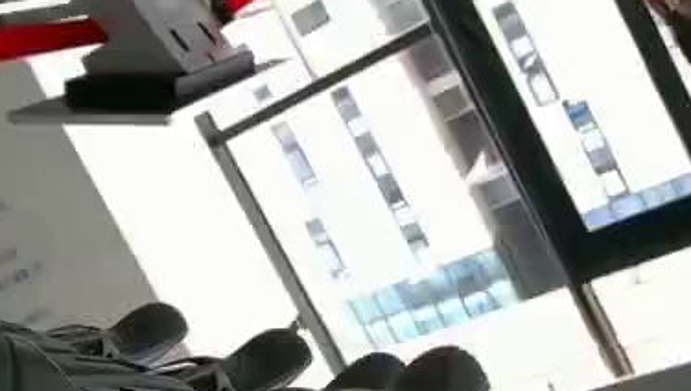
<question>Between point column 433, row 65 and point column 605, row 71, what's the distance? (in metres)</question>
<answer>Roughly 0.78 m.</answer>
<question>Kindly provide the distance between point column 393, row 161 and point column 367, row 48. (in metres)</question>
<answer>0.57 m</answer>
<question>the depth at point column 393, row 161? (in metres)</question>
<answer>4.02 m or so.</answer>
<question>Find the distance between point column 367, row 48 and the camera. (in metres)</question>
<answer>Maybe 3.94 m.</answer>
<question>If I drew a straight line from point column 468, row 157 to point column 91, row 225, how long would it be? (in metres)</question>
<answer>Around 1.79 m.</answer>
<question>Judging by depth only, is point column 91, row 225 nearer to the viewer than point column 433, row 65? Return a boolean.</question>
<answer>True</answer>
